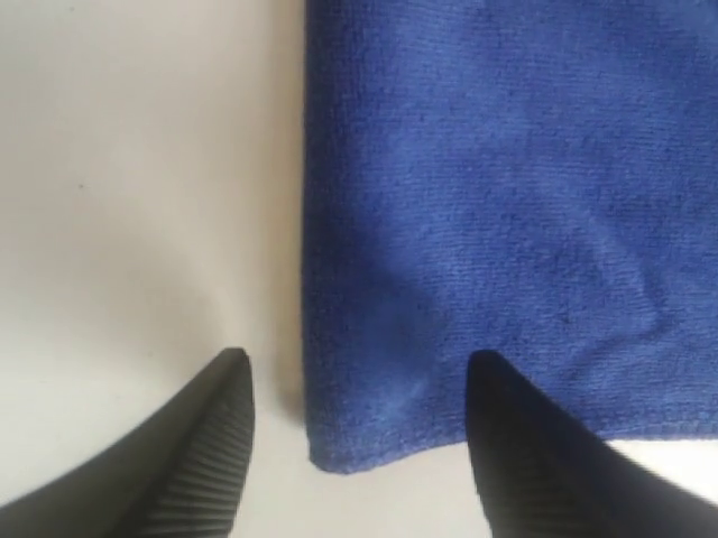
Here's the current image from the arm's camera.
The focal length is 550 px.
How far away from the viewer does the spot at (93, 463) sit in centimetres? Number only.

7.3

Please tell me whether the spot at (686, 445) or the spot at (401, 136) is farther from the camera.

spot at (686, 445)

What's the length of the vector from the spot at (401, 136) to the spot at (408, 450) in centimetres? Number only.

7.5

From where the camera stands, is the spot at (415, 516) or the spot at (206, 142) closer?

spot at (206, 142)

